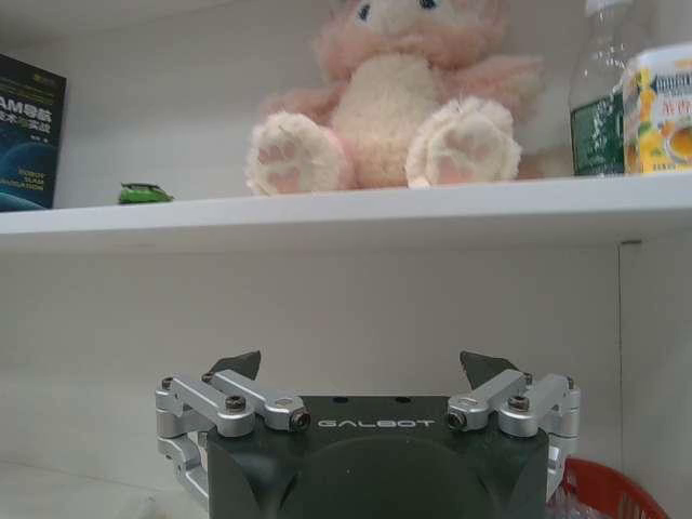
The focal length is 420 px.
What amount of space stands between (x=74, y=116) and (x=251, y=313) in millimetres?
433

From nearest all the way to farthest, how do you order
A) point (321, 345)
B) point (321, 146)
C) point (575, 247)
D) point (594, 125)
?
point (321, 146) → point (594, 125) → point (575, 247) → point (321, 345)

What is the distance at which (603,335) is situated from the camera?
41.8cm

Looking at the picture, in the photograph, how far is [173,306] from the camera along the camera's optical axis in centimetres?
57.6

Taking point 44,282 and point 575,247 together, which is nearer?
point 575,247

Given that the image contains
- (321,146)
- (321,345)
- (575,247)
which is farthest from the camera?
(321,345)

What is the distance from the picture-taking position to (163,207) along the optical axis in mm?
300

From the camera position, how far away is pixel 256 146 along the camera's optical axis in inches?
11.80

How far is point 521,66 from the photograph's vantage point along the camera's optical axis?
1.136 feet

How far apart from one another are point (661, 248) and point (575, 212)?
15.4cm

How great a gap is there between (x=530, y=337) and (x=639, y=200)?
25.5 cm

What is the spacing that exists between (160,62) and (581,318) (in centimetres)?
63.5

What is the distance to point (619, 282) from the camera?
0.415m

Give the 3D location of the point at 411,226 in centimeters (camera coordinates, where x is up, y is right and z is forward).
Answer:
(2.3, 4.9, 28.8)

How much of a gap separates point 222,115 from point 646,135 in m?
0.485

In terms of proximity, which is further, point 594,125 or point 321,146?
point 594,125

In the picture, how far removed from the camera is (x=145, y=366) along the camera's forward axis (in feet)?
1.924

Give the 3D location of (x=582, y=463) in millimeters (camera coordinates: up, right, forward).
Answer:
(-194, 232, 401)

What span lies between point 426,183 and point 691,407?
230mm

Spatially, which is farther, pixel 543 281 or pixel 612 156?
pixel 543 281

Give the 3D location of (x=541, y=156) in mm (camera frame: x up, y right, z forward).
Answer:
(102, 197, 413)

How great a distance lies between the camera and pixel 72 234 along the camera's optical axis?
34.7 centimetres

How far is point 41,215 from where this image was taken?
0.337 m
